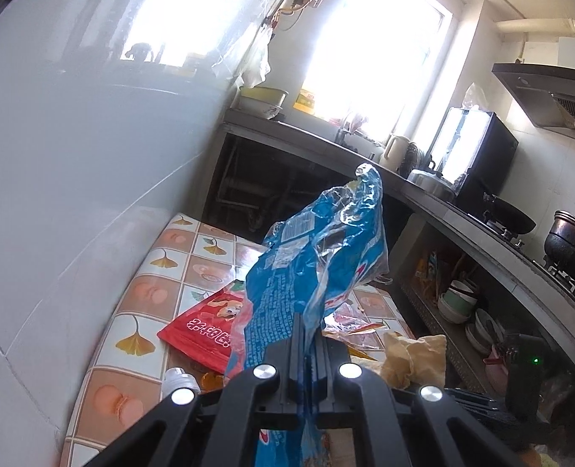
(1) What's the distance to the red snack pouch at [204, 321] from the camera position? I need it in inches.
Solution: 13.2 in
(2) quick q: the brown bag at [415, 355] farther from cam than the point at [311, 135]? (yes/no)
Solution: no
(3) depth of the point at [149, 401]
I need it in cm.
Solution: 20.8 cm
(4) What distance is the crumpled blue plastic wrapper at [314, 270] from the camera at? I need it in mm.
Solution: 130 mm
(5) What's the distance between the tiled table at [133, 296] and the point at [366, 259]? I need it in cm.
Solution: 35.3 cm
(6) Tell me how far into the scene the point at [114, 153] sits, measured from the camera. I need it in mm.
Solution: 230 mm
